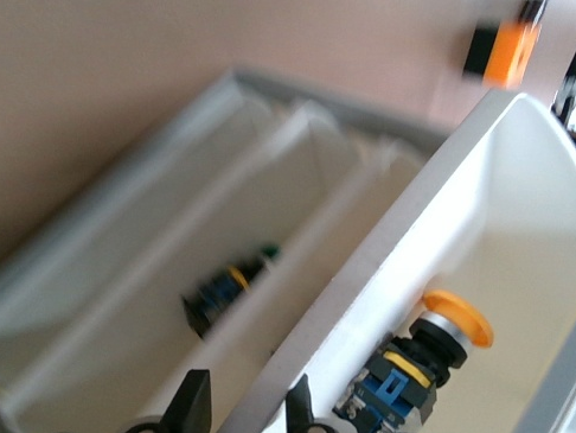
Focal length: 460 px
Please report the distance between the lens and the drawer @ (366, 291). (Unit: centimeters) 15.7 cm
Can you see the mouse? No
